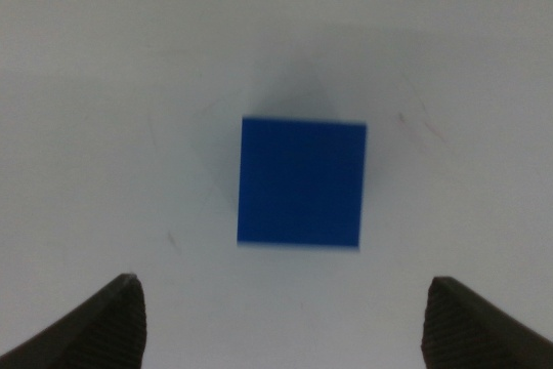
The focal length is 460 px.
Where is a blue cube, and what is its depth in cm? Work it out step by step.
Pixel: (303, 183)
Edge pixels: (298, 246), (304, 120)
Size in the image = √((304 - 298)² + (246 - 120)²) = 126 px
Real size ≈ 5.1 cm
Distance = focal length × real size / size in the image = 460 × 5.1 / 126 = 18.6 cm
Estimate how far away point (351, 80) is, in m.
0.234
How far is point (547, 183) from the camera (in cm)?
24.2
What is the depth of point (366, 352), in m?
0.246
